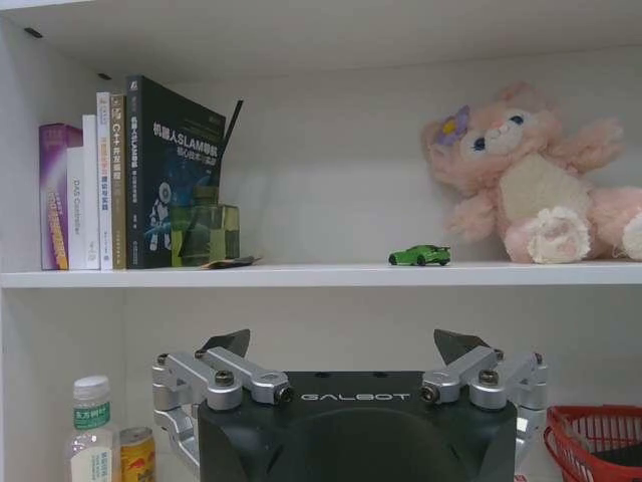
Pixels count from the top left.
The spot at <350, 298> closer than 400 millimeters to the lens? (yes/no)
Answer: No.
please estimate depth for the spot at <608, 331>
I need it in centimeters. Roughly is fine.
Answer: That's 60 centimeters.
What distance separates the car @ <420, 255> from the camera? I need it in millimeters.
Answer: Looks like 445 millimeters.
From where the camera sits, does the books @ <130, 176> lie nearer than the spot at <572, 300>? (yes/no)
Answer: Yes.
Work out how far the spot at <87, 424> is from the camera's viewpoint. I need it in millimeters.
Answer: About 483 millimeters.
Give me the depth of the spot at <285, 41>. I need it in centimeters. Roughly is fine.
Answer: It's about 55 centimeters away.
